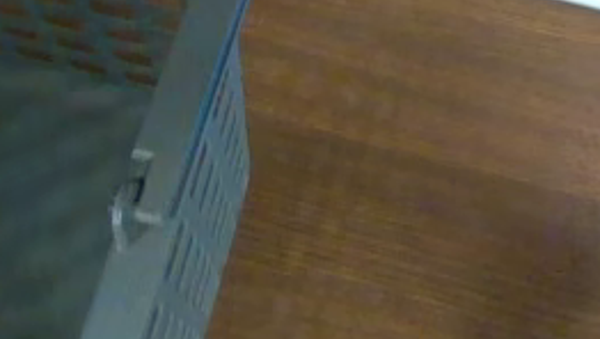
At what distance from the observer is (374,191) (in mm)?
524

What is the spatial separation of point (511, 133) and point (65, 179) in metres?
0.304

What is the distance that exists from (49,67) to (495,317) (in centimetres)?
34.3

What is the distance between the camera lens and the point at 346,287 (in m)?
0.502

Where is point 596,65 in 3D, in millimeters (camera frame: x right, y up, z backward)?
(222, 79, -541)

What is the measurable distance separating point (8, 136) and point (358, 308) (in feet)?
0.836

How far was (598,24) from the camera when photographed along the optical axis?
55.3cm

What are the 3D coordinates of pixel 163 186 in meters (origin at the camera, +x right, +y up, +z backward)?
(-0.039, -0.006, -0.232)

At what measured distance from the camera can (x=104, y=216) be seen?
1.642 feet

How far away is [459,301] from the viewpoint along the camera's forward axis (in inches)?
19.33

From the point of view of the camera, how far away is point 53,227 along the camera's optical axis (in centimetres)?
50.2

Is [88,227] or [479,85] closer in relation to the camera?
[88,227]

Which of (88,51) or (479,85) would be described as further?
(479,85)

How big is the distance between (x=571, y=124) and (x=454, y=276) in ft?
0.472

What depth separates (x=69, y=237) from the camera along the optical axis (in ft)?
1.635

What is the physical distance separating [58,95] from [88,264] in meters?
0.120

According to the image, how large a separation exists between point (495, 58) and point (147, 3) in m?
0.257

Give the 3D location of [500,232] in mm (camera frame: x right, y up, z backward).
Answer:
(140, -43, -504)

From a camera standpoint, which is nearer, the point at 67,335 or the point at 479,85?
the point at 67,335

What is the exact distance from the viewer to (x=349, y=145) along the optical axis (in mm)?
538

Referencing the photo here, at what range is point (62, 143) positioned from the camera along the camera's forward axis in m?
0.521
